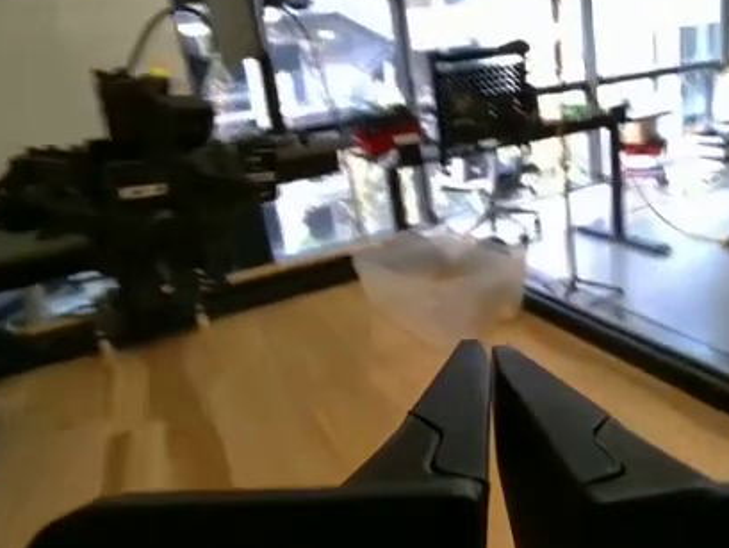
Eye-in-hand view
### Is the surface at column 694, row 202 more than 2 m from where the picture was taken?
yes

### distance from camera to the surface at column 726, row 27 (metres)?
4.44 m

### How far from the camera would you say the surface at column 202, row 50 is (metres)?
3.15 m

### Camera distance of the surface at column 539, row 4 (metres)?
3.88 m

### Which one is closer to the lens, the surface at column 555, row 77 or the surface at column 699, row 340, in this image?
the surface at column 699, row 340

### Quick one: depth of the surface at column 332, row 91 (metres)?
3.73 m

